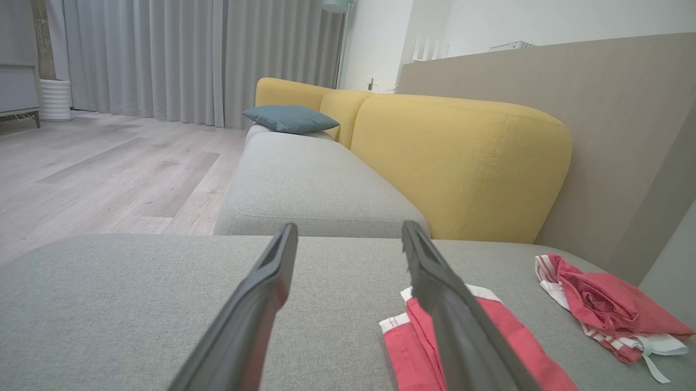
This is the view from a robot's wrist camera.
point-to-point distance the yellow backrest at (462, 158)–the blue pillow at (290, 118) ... 1.226 m
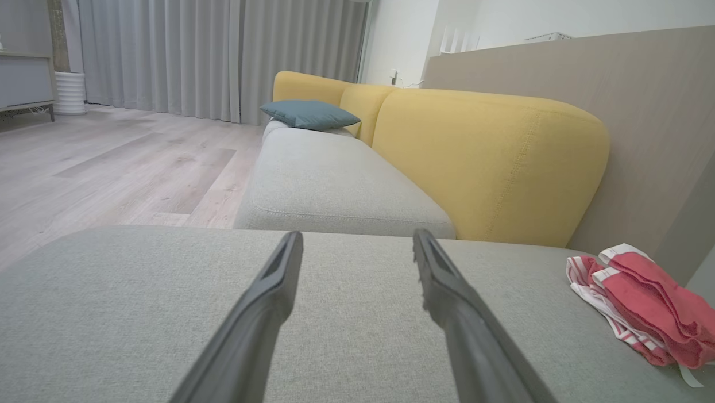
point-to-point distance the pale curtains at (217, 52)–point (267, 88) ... 0.643 m
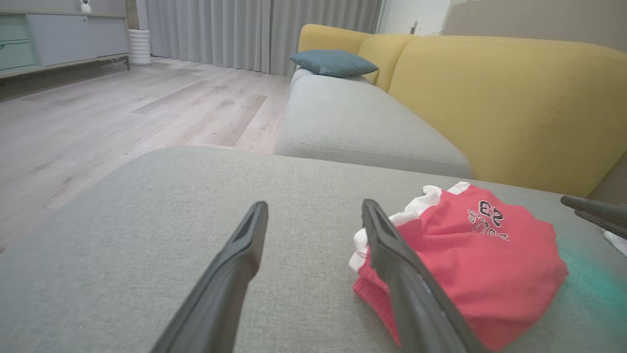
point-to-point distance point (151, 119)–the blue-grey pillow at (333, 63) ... 1.185 m
